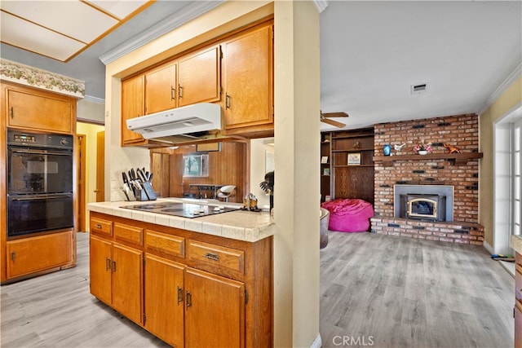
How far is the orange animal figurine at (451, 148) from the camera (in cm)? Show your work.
Edge pixels: (443, 144), (460, 152)
True size ≈ 37.6 cm
Apparent size = √((460 − 443)² + (152 − 144)²) = 19 px
Focal length ≈ 250 px
Depth = focal length × true size / apparent size = 250 × 37.6 / 19 = 494.7 cm
